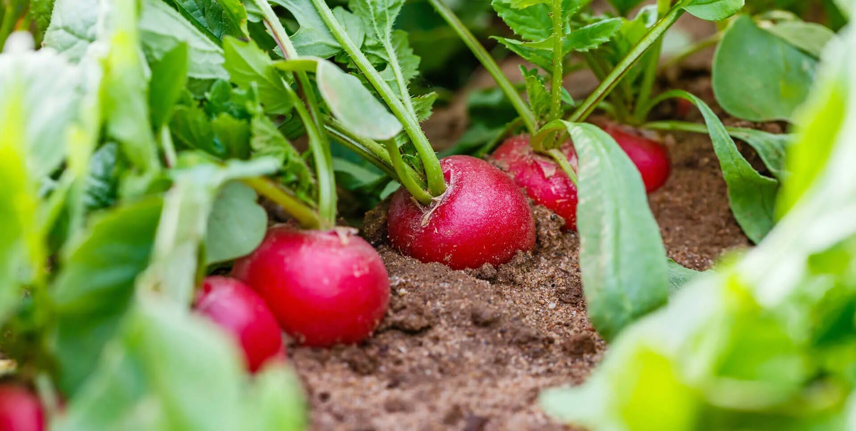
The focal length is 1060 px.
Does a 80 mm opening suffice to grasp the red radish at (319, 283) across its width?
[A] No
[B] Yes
[B]
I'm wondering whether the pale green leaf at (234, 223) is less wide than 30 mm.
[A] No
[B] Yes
[B]
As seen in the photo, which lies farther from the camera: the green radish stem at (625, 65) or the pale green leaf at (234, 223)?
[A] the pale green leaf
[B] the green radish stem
[B]
